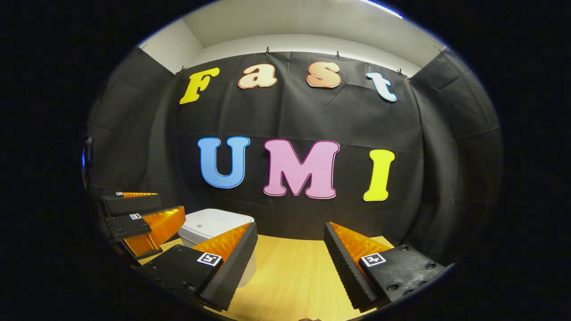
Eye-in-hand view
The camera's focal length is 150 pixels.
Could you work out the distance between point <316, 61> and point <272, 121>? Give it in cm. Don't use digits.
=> Fifty-seven centimetres.
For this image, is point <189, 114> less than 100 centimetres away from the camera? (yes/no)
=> Yes.
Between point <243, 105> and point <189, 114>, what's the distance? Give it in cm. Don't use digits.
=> Thirty-eight centimetres.
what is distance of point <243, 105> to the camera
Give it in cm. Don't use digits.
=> Sixty-nine centimetres.
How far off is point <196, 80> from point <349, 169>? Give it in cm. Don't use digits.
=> One hundred seventeen centimetres.
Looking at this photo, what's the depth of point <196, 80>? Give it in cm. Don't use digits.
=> Sixty-six centimetres.
